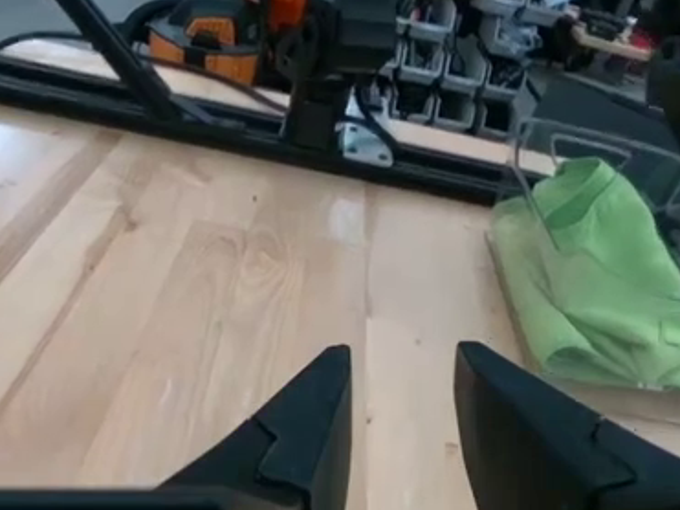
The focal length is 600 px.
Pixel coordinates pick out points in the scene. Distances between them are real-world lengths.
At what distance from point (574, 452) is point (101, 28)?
22.03 inches

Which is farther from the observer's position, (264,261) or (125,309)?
(264,261)

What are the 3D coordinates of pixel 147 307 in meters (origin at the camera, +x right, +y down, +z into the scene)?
(-0.124, 0.034, 0.382)

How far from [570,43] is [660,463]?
234.3 cm

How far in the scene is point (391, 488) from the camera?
30.9cm

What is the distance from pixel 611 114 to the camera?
184.4 centimetres

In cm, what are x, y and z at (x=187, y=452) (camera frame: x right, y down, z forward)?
(-7.8, 10.0, 30.1)

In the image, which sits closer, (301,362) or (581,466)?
(581,466)

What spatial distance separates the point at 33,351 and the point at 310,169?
324 millimetres

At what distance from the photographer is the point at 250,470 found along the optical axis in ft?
0.200

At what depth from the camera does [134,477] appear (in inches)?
11.15

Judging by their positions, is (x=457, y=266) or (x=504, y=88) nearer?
(x=457, y=266)

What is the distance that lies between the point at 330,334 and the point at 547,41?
211.3 cm

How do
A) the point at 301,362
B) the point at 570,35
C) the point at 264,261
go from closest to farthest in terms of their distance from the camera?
the point at 301,362 < the point at 264,261 < the point at 570,35

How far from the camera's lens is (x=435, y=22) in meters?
2.239

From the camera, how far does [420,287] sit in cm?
46.5

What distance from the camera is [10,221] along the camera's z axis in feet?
1.390

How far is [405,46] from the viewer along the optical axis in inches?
88.68

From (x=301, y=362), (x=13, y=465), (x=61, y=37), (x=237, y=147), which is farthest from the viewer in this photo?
(x=61, y=37)

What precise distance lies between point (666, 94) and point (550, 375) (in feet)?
0.656

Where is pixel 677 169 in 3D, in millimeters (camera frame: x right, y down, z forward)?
(308, -78, 540)

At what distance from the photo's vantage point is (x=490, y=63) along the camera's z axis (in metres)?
2.220

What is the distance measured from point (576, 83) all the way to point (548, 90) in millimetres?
86
